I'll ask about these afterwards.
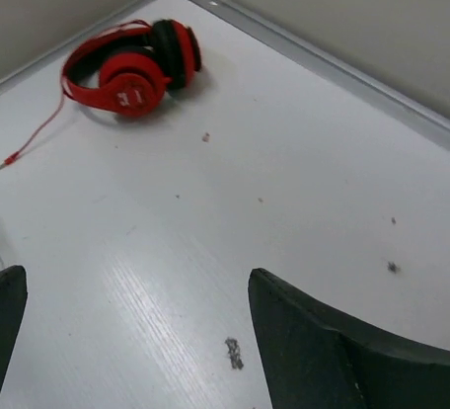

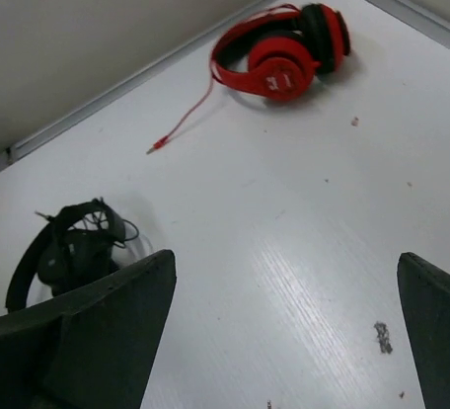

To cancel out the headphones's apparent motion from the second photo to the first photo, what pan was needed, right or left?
Left.

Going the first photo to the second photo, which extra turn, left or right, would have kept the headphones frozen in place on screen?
Right.

